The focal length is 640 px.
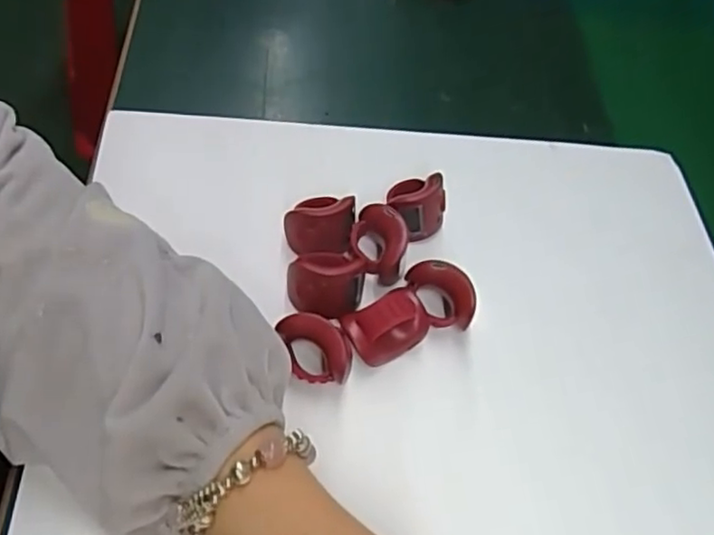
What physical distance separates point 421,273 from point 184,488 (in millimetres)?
158

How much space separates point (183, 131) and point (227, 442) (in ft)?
0.754

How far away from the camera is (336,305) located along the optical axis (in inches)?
12.66

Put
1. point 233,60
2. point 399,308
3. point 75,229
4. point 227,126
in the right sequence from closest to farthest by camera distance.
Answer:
point 75,229 → point 399,308 → point 227,126 → point 233,60

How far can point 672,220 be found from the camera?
0.410 meters

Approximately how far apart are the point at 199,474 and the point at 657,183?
13.09 inches

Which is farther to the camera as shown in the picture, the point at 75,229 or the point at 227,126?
the point at 227,126

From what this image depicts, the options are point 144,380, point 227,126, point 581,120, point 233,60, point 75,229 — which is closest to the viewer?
point 144,380

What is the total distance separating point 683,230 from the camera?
40.8cm

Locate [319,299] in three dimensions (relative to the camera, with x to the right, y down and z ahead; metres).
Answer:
(-0.019, 0.016, 0.319)

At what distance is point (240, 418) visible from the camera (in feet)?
0.786

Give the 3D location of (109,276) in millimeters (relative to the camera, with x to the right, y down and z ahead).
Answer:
(-101, 4, 252)

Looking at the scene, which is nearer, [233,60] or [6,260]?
[6,260]

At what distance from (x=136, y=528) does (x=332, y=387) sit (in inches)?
4.42

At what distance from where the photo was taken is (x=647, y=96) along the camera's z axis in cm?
66.8

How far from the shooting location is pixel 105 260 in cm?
25.5

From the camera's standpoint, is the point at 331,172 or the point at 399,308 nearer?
the point at 399,308

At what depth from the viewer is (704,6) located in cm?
58.8

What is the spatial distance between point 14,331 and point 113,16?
86.5cm

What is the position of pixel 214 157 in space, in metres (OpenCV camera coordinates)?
(-0.096, -0.074, 0.417)

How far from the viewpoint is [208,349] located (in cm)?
24.6

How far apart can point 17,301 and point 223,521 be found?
0.115m

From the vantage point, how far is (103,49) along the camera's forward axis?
1020mm
